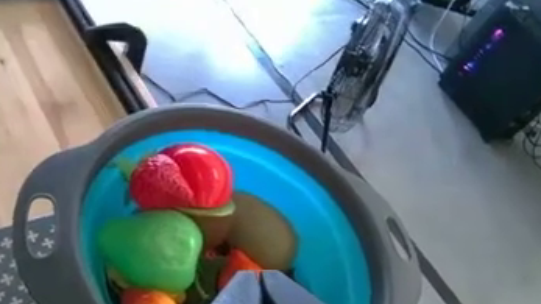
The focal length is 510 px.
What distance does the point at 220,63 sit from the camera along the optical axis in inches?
88.94

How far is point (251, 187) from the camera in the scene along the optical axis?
0.363 meters

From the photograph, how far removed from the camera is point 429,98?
2.847m

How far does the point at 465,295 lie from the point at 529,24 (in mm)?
1451

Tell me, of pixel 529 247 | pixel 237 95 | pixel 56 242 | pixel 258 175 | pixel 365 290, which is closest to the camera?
pixel 56 242

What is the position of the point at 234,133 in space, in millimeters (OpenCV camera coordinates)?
(-26, -13, 355)

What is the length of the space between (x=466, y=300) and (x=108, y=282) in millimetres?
1923

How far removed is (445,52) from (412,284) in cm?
320.6

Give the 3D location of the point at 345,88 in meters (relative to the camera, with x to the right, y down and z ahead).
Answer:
(0.273, -0.235, 1.969)

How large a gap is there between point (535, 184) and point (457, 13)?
1.501m

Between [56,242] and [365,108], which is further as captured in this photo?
[365,108]

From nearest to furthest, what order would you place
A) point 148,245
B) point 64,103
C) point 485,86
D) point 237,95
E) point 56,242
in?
1. point 56,242
2. point 148,245
3. point 64,103
4. point 237,95
5. point 485,86

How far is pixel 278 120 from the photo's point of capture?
2160mm

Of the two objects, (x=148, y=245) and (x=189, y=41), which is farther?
(x=189, y=41)

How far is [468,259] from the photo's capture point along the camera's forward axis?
82.94 inches

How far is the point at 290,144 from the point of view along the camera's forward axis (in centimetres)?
36.0

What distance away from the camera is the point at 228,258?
318mm

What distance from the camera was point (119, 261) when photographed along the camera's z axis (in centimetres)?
26.9

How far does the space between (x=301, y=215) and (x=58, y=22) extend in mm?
478

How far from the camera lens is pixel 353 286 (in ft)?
1.060

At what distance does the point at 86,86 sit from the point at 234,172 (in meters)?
0.331

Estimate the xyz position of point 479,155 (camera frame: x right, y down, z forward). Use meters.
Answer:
(1.049, 0.024, 2.687)

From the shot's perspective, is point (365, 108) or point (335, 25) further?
point (335, 25)
